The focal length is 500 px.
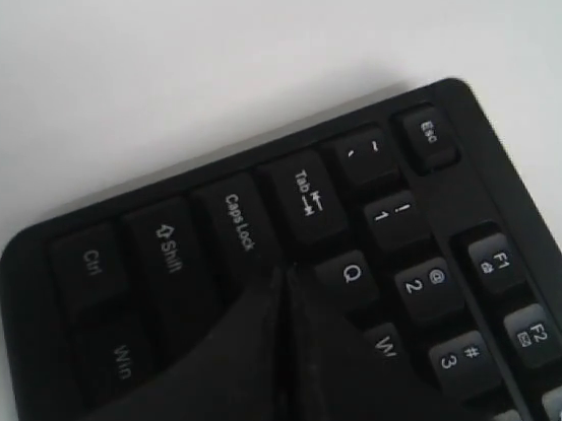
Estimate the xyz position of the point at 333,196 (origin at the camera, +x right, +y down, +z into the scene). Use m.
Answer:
(0.014, -0.004, 0.131)

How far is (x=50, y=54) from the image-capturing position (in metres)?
0.153

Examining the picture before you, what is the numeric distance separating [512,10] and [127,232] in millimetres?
146

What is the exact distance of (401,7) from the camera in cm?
16.7

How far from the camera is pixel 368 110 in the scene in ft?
0.467

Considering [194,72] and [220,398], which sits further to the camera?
[194,72]

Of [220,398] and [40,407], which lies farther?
[40,407]

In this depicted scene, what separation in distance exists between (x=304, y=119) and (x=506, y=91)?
6.7cm

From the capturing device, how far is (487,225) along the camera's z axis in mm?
133

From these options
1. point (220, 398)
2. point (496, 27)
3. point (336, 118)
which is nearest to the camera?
point (220, 398)

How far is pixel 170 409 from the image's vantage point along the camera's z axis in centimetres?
5.9

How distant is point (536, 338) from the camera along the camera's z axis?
0.125m

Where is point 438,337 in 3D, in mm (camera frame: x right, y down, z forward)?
(38, 31, 124)

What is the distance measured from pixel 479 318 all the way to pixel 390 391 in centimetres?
7.0

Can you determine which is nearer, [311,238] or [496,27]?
[311,238]

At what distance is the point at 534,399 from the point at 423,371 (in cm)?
2.6

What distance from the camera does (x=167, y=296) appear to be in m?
0.123

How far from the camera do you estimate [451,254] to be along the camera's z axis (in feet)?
0.427

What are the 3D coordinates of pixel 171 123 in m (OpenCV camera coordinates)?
(-0.034, -0.027, 0.152)

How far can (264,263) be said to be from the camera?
0.126 meters

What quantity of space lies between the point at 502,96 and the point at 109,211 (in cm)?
12.7

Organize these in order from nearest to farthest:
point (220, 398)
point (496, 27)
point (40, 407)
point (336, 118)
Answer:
point (220, 398) < point (40, 407) < point (336, 118) < point (496, 27)

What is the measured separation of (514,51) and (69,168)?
14.7 centimetres
